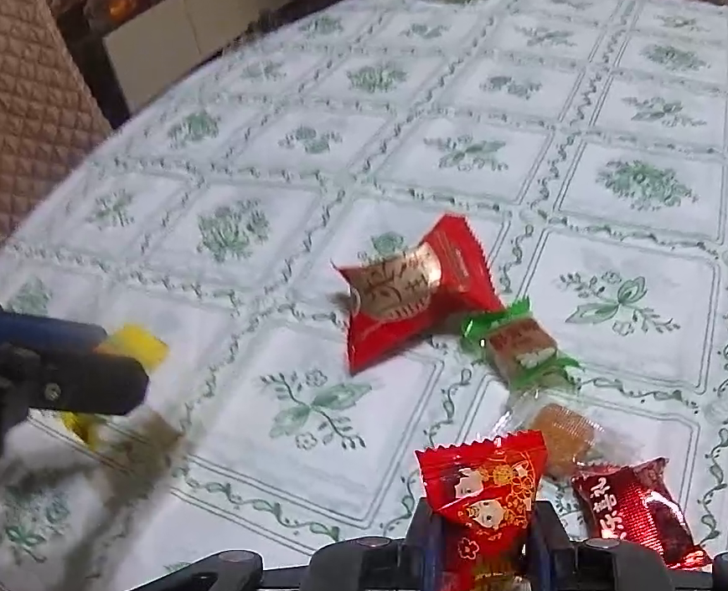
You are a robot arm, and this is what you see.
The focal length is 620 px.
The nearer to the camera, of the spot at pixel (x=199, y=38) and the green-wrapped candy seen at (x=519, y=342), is the green-wrapped candy seen at (x=519, y=342).
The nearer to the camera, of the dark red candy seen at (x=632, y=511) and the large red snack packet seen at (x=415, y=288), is the dark red candy.
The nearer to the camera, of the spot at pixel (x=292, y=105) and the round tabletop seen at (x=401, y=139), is the round tabletop seen at (x=401, y=139).
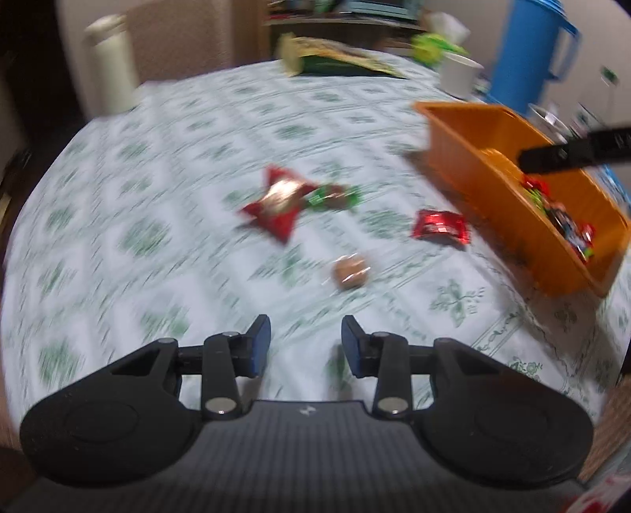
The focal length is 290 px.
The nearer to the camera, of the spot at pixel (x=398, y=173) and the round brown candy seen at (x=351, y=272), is the round brown candy seen at (x=351, y=272).
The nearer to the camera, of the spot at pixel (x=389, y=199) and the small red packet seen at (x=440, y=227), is the small red packet seen at (x=440, y=227).
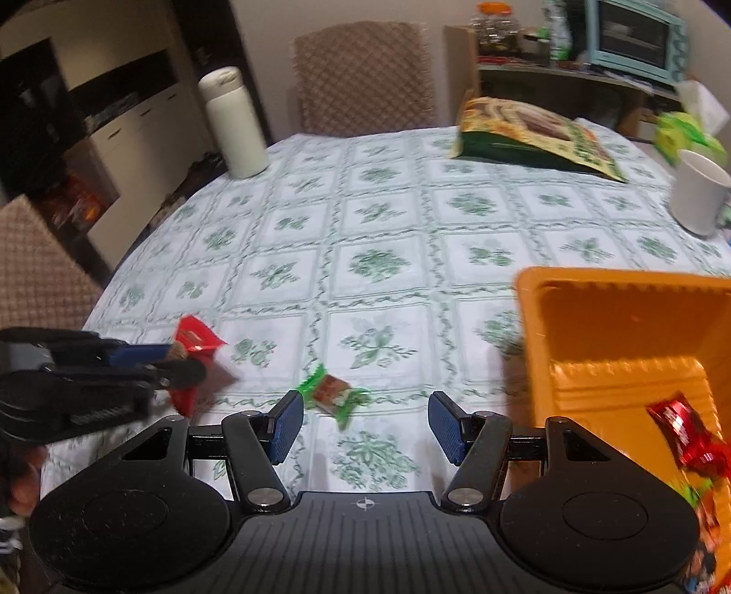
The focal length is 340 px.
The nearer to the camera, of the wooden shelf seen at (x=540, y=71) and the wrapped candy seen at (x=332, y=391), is the wrapped candy.
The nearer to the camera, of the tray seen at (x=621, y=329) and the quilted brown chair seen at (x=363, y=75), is the tray.
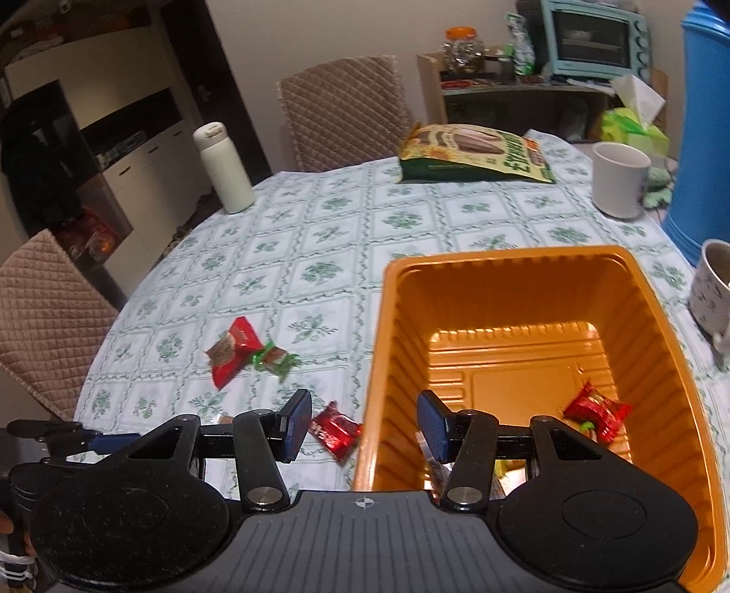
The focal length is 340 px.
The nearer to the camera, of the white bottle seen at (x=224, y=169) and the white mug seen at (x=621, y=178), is the white mug.
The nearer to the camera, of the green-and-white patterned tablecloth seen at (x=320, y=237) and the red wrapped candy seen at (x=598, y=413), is the red wrapped candy.
